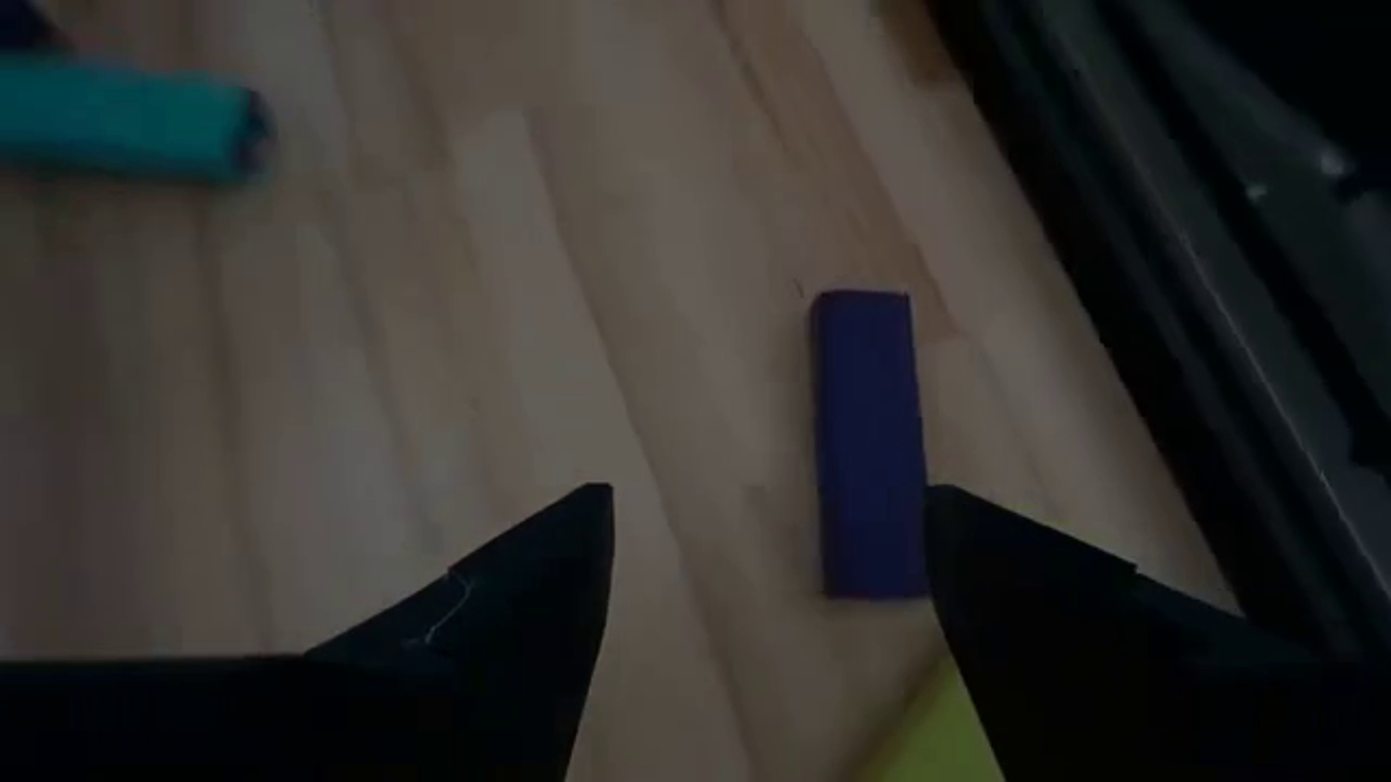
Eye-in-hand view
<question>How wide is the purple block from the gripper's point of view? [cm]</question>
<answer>~2.5 cm</answer>
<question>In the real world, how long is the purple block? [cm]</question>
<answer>~7.6 cm</answer>
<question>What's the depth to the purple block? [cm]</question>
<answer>~16.6 cm</answer>
